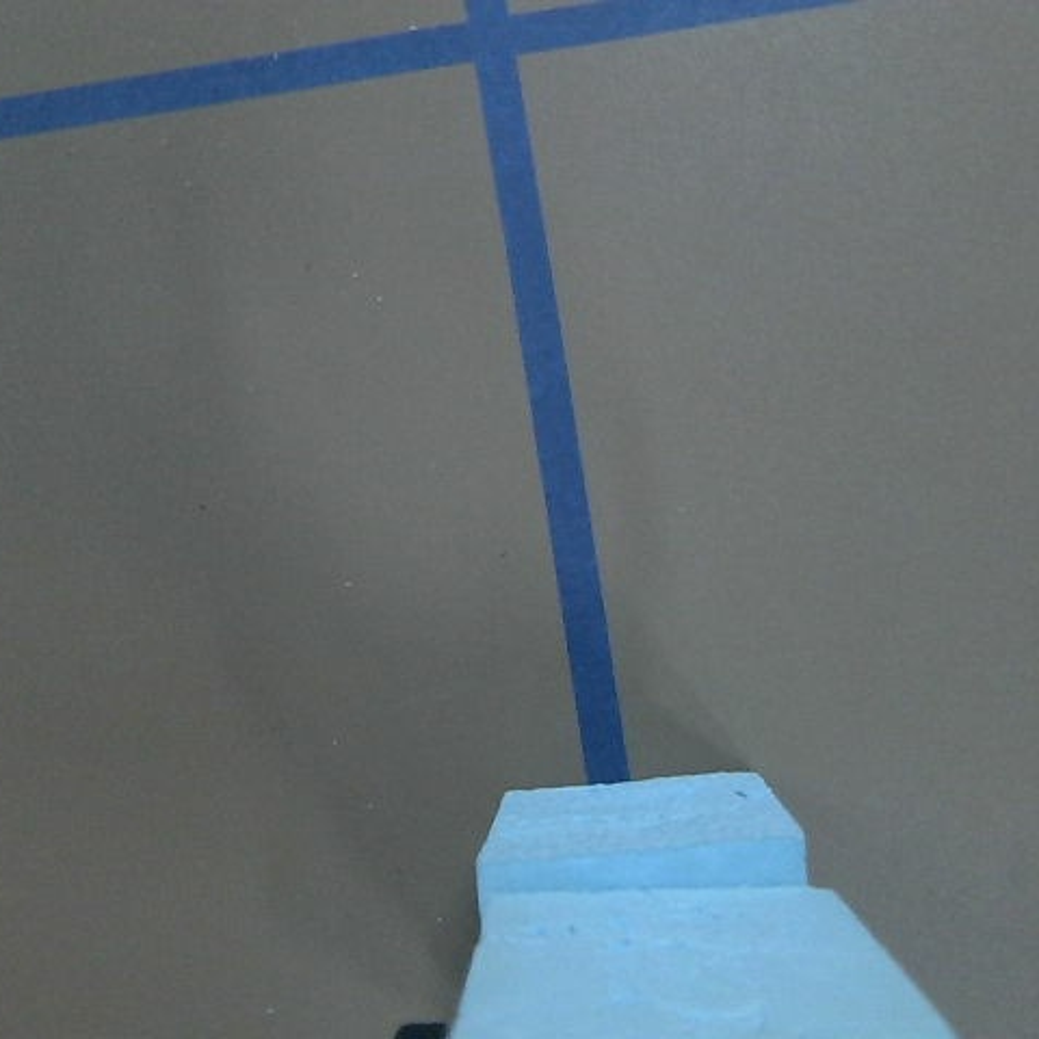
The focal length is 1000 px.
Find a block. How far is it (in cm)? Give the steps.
Pixel: (680, 832)
Opposite edges: (481, 851), (796, 825)
Span in pixels = sqrt((796 - 481)^2 + (851 - 825)^2) = 316 px
Physical span: about 5.8 cm
Depth = focal length * physical span / span in pixels = 1000 * 5.8 / 316 = 18.4 cm
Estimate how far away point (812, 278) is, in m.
0.240
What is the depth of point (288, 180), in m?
0.241
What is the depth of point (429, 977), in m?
0.232
